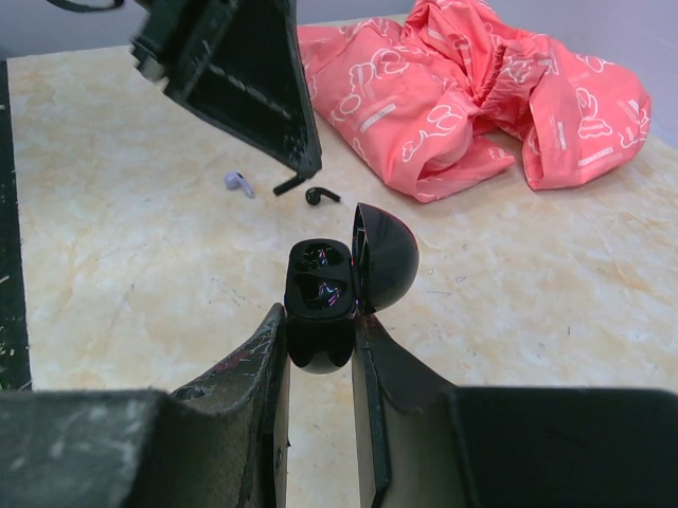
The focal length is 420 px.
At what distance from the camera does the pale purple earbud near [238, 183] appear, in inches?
It's roughly 15.2 in from the lens.
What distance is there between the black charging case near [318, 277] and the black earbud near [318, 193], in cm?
roughly 26.2 cm
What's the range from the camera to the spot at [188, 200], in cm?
Maybe 37.4 cm.
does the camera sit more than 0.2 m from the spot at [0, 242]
yes
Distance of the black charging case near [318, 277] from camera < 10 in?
yes
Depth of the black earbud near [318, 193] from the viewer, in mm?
Its depth is about 381 mm.
